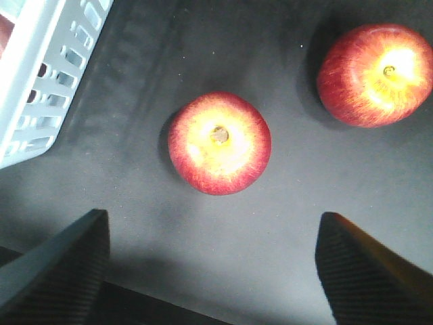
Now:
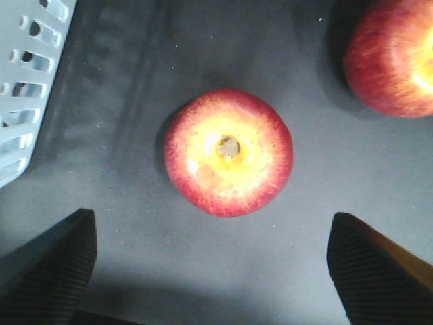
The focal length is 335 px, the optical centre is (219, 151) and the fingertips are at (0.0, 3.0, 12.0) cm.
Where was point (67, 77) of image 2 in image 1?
[92, 75]
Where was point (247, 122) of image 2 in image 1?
[235, 116]
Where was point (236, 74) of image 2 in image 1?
[231, 84]
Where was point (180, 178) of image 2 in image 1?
[180, 157]
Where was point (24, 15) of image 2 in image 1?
[74, 20]
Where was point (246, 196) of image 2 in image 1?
[231, 174]
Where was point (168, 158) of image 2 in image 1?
[171, 141]
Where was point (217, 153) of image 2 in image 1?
[210, 138]
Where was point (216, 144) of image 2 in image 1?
[210, 131]
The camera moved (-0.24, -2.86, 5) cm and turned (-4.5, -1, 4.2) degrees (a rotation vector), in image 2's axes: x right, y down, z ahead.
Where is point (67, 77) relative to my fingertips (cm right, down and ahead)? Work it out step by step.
Match in image 1: (92, 75)
Lens distortion: small
Corrected for the turn = (92, 75) rotated by (4.5, 1, -4.2) degrees = (90, 57)
Parallax in x = 90 − 67 = 23 px
Pixels from centre = 90 − 219 = -129 px
Depth = (focal length × move right − pixels from centre × move ahead) / parallax = (335 × (-0.24) − (-129) × 5) / 23 = (-80.4 − (-645)) / 23 = 564.6 / 23 = 24.5 cm
Right of the camera = (x − centre x) × depth / focal length = (67 − 219) × 24.5 / 335 = -11.1 cm
Down from the camera = (y − centre y) × depth / focal length = (77 − 151) × 24.5 / 335 = -5.4 cm
Offset = (right, down, depth) − fingertips = (-11.1, -5.4, 24.5) − (0.0, 3.0, 12.0) = (-11.1, -8.4, 12.5) cm
Is that point where the fingertips would close? no
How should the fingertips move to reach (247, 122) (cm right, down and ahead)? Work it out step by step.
Match in image 1: (235, 116)
Lens distortion: small
Corrected for the turn = (235, 116) rotated by (4.5, 1, -4.2) degrees = (237, 88)
Parallax in y = 88 − 122 = -34 px
Pixels from centre = 88 − 151 = -63 px
Depth = (focal length × move down − pixels from centre × move ahead) / parallax = (335 × (-2.86) − (-63) × 5) / (-34) = (-958.1 − (-315)) / (-34) = -643.1 / (-34) = 18.9 cm
Right of the camera = (x − centre x) × depth / focal length = (247 − 219) × 18.9 / 335 = 1.6 cm
Down from the camera = (y − centre y) × depth / focal length = (122 − 151) × 18.9 / 335 = -1.6 cm
Offset = (right, down, depth) − fingertips = (1.6, -1.6, 18.9) − (0.0, 3.0, 12.0) = (1.6, -4.6, 6.9) cm
Is that point where the fingertips would close? no
